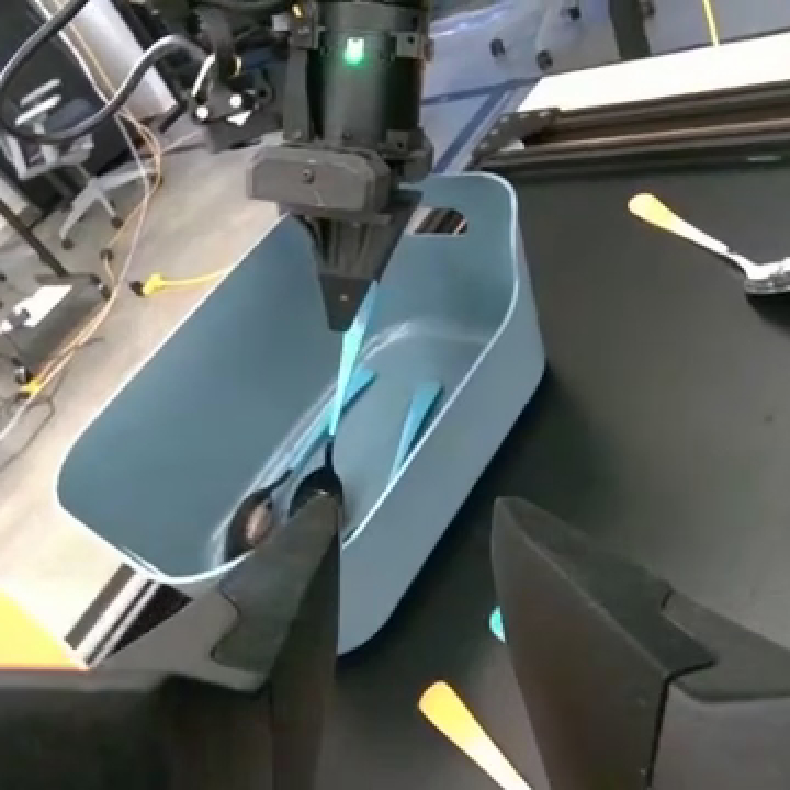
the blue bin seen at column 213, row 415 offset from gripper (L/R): Left: 99 mm
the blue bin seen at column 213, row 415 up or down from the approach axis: Down
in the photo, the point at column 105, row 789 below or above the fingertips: Below
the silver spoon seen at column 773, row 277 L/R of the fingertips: Right
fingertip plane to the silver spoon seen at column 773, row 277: 295 mm
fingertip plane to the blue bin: 337 mm
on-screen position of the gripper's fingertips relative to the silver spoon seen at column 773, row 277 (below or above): Below
